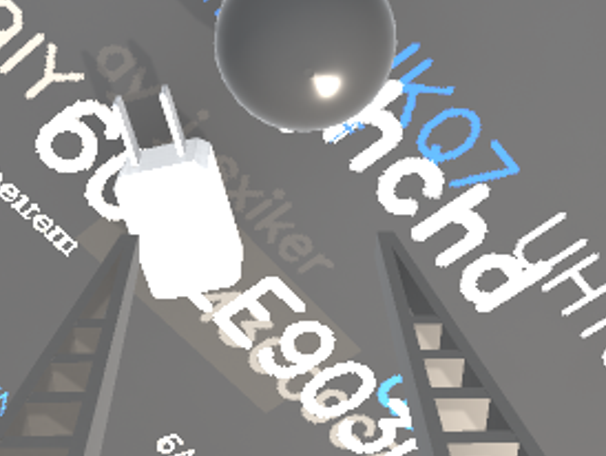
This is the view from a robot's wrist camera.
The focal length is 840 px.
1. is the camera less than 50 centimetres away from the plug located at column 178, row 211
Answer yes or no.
yes
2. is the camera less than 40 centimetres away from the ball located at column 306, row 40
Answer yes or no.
yes
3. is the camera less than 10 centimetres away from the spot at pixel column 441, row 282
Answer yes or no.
no
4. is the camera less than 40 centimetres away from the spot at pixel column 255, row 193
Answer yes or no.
yes
